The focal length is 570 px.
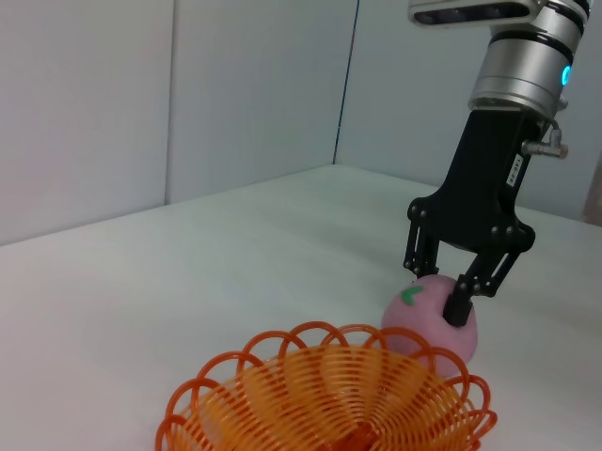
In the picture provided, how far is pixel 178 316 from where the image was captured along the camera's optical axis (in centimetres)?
40.4

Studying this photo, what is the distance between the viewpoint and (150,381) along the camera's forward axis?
0.33 meters

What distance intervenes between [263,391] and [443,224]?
0.16 meters

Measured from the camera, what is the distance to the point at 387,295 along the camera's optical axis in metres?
0.48

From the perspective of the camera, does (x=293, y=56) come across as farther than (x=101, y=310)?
Yes

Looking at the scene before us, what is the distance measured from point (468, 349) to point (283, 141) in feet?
1.54

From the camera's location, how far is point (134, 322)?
15.35 inches

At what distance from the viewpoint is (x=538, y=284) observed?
0.54 meters

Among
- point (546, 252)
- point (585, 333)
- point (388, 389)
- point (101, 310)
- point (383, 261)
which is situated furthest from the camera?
point (546, 252)

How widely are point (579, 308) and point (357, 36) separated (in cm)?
52.6

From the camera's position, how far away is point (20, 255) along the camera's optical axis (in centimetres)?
46.8

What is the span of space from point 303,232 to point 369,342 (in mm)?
259

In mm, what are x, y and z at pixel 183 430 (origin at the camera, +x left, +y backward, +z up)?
(52, -269, -95)

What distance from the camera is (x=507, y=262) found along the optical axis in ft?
1.18

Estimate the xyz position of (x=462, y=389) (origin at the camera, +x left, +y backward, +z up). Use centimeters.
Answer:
(-10.3, -35.6, -9.9)

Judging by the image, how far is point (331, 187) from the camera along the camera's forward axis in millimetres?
783

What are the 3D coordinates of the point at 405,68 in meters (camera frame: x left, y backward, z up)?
(-0.161, -0.835, 0.233)

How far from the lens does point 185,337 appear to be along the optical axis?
1.244 feet

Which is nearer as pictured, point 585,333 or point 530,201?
point 585,333

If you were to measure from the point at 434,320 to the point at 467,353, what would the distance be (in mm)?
30

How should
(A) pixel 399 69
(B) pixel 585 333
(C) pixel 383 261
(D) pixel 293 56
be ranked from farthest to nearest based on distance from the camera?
(A) pixel 399 69 > (D) pixel 293 56 > (C) pixel 383 261 > (B) pixel 585 333

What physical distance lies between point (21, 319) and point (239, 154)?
0.38 meters

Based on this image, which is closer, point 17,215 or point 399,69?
point 17,215
